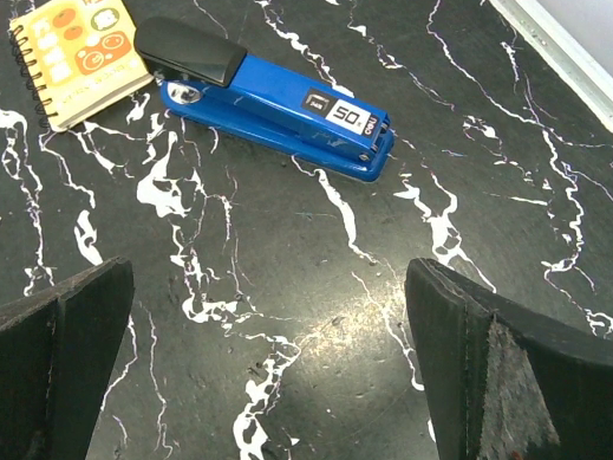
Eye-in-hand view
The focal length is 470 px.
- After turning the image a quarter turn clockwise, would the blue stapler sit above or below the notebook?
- below
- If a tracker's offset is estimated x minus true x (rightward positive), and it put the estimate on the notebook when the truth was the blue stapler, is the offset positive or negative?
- negative
